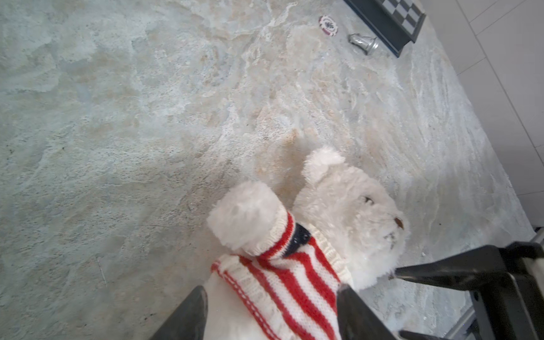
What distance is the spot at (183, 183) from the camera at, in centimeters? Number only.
22.2
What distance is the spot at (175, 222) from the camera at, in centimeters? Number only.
20.9
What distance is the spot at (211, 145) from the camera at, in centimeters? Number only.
24.6
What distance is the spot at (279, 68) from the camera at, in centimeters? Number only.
32.2
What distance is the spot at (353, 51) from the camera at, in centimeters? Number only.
40.8
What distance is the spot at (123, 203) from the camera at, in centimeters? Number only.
19.7
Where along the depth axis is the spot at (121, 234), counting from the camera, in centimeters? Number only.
19.0
